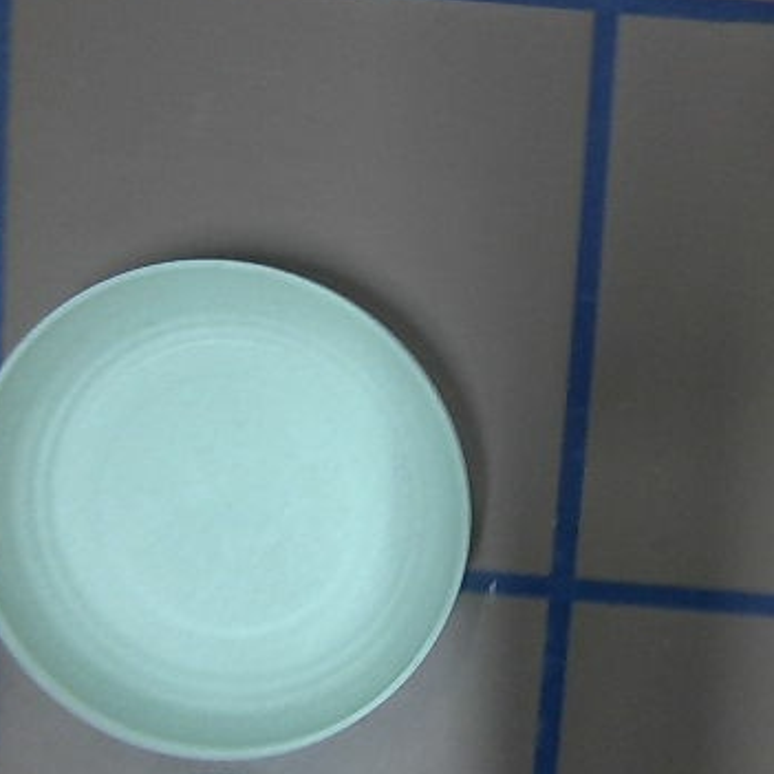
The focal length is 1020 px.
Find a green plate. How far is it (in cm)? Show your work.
Pixel: (219, 503)
Opposite edges: (216, 261), (216, 757)
Span in pixels = 757 - 261 = 496 px
Physical span ≈ 22.3 cm
Distance from the camera = focal length × physical span / span in pixels = 1020 × 22.3 / 496 = 45.9 cm
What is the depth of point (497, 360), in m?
0.45
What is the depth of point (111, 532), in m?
0.47
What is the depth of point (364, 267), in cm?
45.1
